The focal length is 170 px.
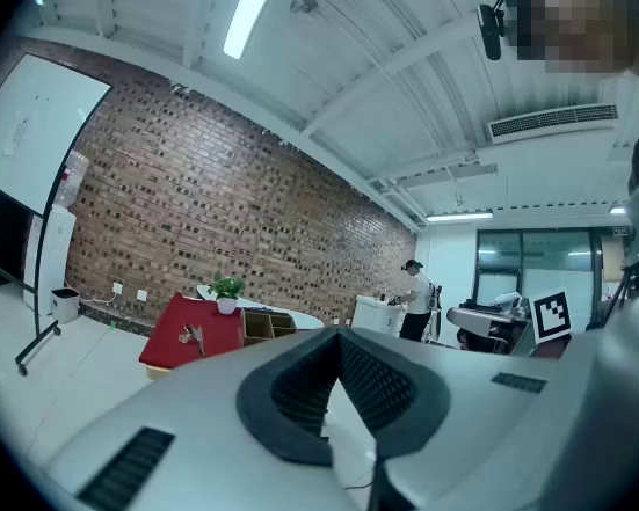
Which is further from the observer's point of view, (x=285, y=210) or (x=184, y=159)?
(x=285, y=210)

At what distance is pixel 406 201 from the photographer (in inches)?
131.41

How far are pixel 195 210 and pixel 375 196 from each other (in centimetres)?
295.8

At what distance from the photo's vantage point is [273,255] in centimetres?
214.4

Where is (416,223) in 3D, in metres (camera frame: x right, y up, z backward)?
(2.788, 0.910, -4.507)

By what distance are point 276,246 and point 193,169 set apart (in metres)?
1.287

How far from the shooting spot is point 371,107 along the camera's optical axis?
1.715m

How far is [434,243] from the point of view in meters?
4.180

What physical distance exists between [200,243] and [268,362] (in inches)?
78.66

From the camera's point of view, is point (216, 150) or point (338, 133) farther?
point (338, 133)

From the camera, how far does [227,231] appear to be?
182.4 cm

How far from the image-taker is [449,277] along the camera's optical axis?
3715 millimetres

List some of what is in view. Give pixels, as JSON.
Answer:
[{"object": "clip", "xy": [195, 337]}, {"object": "box", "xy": [264, 323]}]

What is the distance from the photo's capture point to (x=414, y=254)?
4458 millimetres

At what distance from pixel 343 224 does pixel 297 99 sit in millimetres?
2008

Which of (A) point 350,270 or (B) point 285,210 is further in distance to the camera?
(A) point 350,270

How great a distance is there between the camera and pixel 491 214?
2.337 metres

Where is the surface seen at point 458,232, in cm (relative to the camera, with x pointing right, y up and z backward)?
(363.2, 55.6, -374.5)
